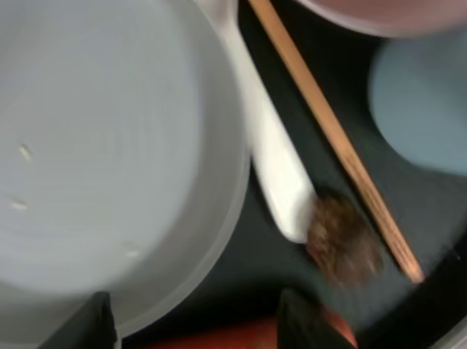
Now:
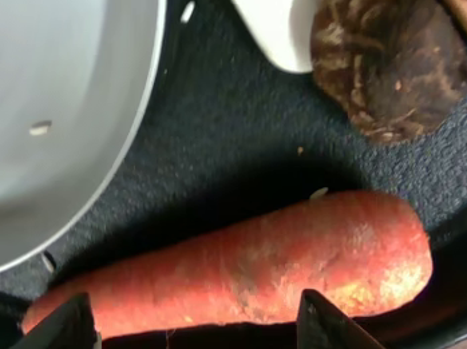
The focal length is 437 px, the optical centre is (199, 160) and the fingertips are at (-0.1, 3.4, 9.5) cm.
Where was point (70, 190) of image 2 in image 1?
[149, 291]
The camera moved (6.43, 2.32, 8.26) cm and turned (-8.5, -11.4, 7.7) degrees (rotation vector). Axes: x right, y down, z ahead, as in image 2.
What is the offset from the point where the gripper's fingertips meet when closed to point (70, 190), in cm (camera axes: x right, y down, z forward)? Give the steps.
Same point in image 1: (149, 291)
Lens distortion: small
Without the rotation = (149, 291) rotated by (8.5, 11.4, -7.7) degrees = (250, 222)
Shift in x = 250 - 70 = 180 px
Pixels from centre = 250 - 199 = 51 px
Depth = (focal length * move right - pixels from centre * move ahead) / shift = (437 * 6.43 - 51 * 8.26) / 180 = (2809.91 - 421.26) / 180 = 2388.65 / 180 = 13.3 cm
Right of the camera = (x - centre x) * depth / focal length = (70 - 199) * 13.3 / 437 = -3.9 cm
Down from the camera = (y - centre y) * depth / focal length = (190 - 160) * 13.3 / 437 = 0.9 cm
Offset = (right, down, depth) - fingertips = (-3.9, 0.9, 13.3) - (-0.1, 3.4, 9.5) = (-3.8, -2.5, 3.8) cm
If I closed now, would that point be between the fingertips? no
